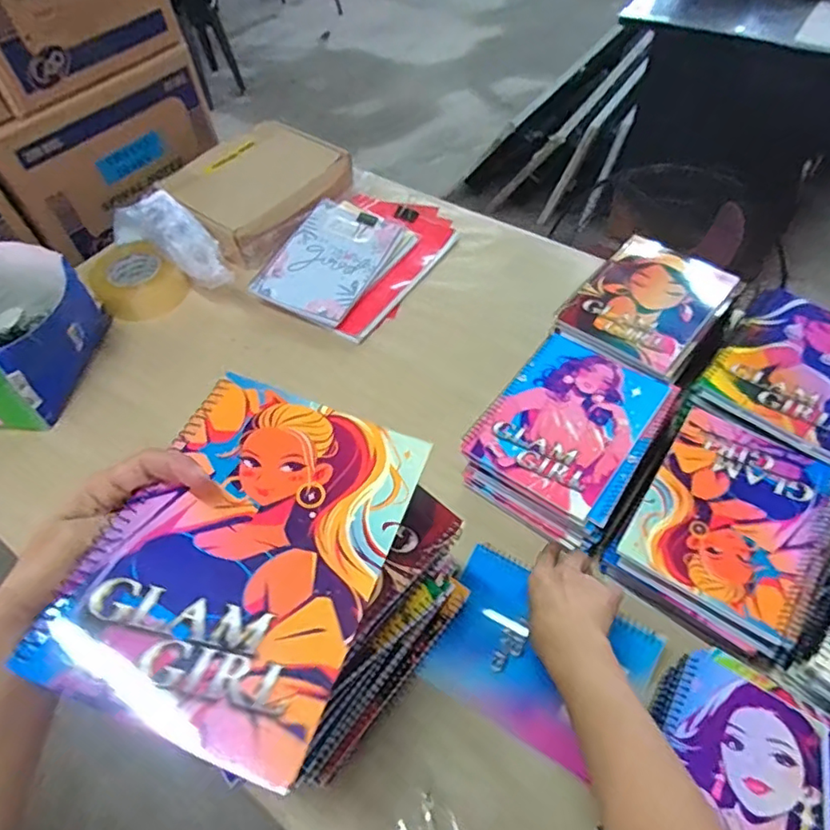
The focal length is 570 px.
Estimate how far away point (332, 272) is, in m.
0.88
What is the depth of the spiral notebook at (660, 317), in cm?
71.1
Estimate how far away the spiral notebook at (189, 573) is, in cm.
30.9
